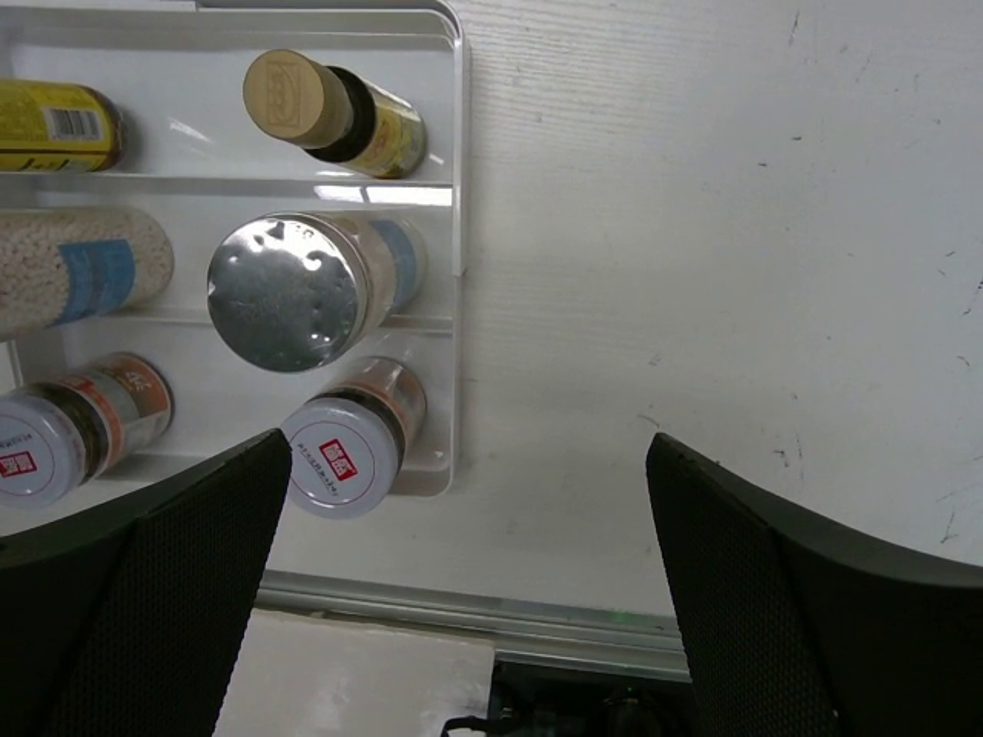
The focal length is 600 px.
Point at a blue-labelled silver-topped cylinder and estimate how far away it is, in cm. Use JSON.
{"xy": [301, 283], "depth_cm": 21.2}
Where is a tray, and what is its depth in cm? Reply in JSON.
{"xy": [203, 169], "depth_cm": 35.0}
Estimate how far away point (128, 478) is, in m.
0.41
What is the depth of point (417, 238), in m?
0.34
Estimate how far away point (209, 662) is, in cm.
10.9
